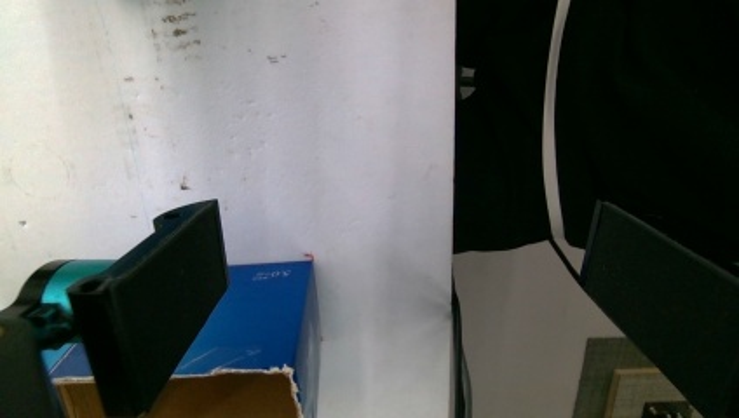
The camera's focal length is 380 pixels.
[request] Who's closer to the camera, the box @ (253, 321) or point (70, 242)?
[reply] It's the box @ (253, 321).
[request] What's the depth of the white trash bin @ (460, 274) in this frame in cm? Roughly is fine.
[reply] There isn't a white trash bin in this view.
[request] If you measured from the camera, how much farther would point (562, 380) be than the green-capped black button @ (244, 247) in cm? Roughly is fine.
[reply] I'd need a view that shows the green-capped black button, and this one doesn't.
